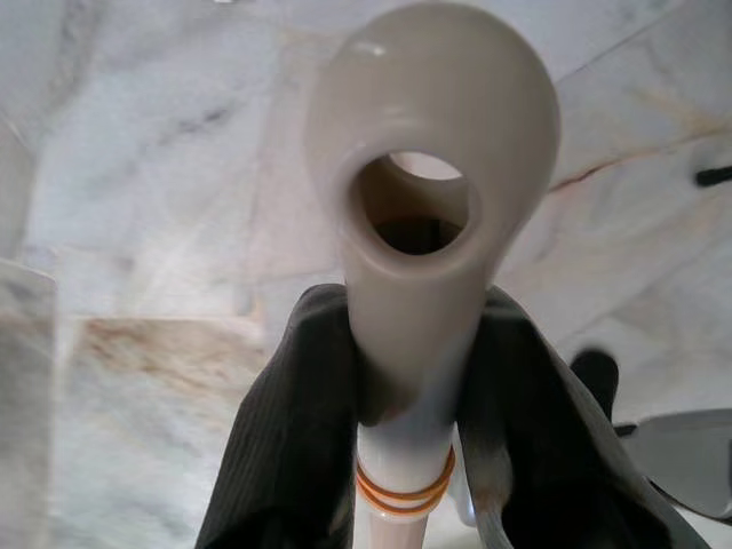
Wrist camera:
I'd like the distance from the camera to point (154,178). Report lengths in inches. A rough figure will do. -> 26 inches
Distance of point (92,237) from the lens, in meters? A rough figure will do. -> 0.67 meters
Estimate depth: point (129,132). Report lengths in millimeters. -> 668 millimeters
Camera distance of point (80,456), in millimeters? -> 667 millimeters
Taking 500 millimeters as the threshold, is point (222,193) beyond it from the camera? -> Yes
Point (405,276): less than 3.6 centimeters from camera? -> No
